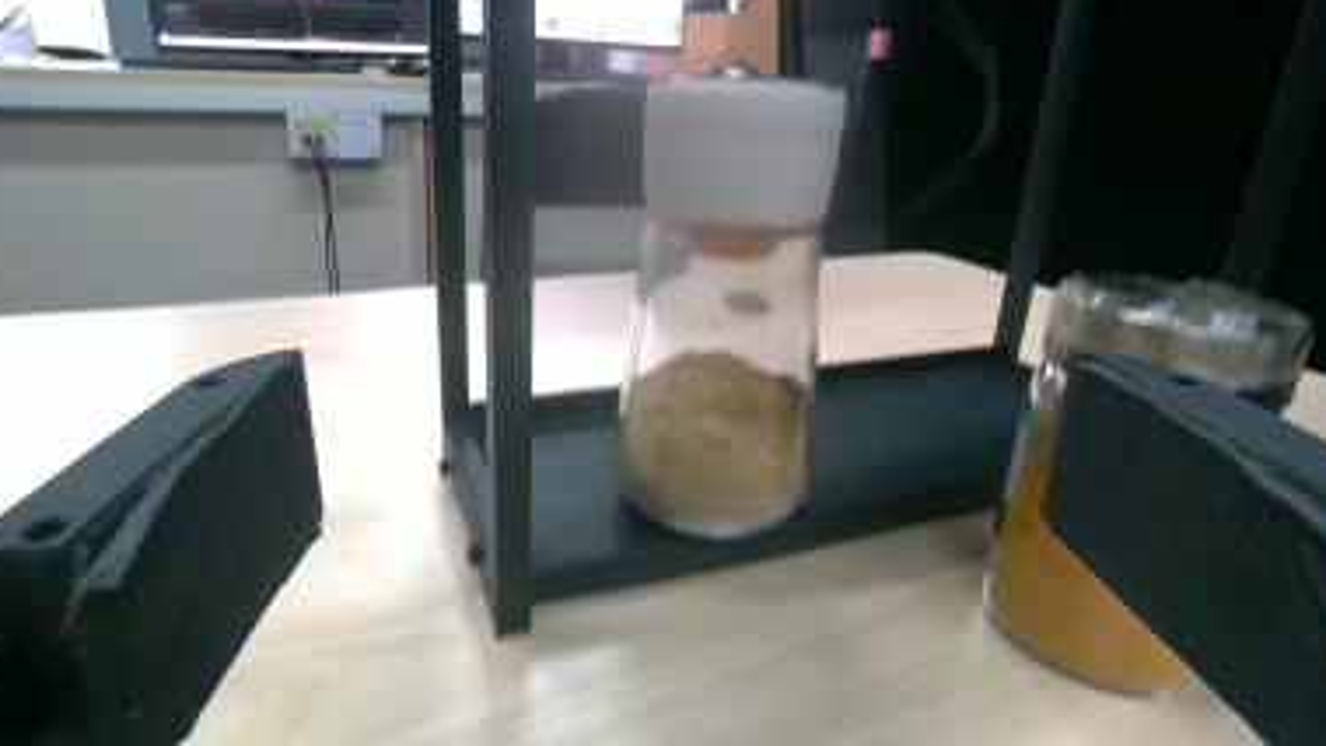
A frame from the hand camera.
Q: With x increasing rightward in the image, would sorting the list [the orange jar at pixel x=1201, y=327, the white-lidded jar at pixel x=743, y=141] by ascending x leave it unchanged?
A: no
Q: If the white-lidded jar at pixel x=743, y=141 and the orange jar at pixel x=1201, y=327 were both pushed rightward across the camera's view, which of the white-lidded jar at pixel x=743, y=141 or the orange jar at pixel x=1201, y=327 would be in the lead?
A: the orange jar
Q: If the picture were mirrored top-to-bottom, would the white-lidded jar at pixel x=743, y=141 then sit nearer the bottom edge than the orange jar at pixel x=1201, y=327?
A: yes
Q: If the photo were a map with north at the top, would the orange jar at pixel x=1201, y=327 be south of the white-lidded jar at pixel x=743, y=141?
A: yes
